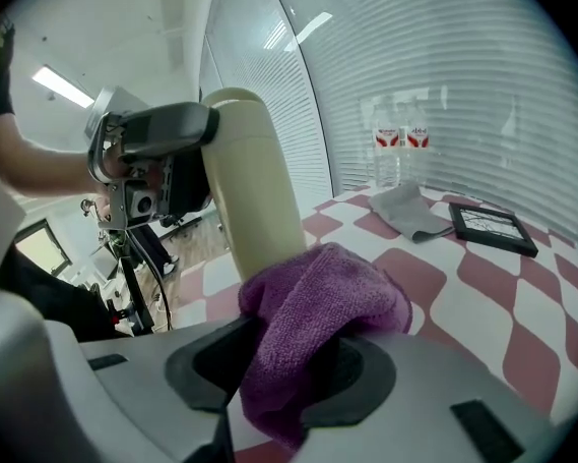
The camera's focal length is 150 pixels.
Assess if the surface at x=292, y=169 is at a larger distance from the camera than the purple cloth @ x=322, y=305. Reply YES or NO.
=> YES
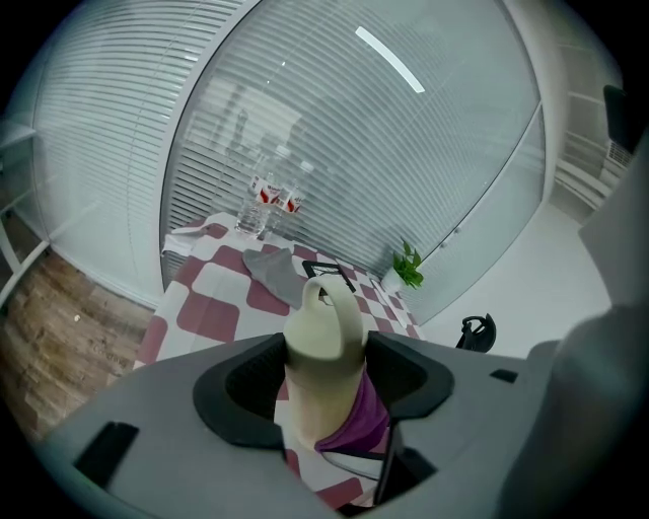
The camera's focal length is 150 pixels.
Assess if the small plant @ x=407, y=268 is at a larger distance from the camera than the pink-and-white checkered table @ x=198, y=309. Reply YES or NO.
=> YES
